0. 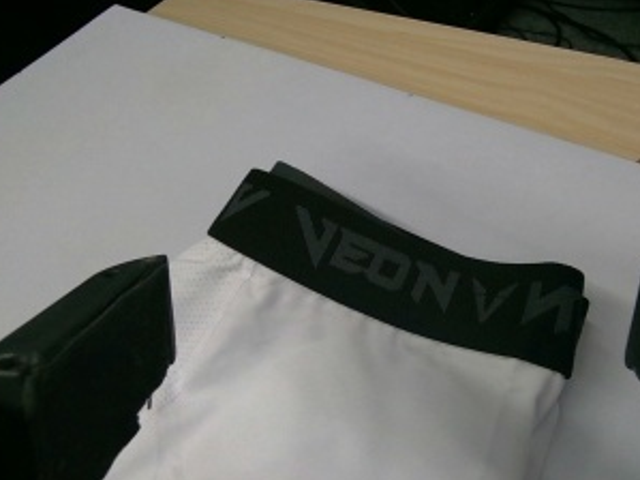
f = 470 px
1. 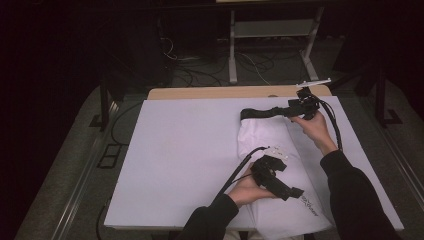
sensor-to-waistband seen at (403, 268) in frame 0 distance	17.7 cm
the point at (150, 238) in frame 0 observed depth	27.2 cm
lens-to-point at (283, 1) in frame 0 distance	46.1 cm
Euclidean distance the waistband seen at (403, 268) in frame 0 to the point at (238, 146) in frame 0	16.7 cm
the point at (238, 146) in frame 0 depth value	30.2 cm
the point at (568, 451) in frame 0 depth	14.8 cm
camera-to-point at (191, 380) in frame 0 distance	20.2 cm
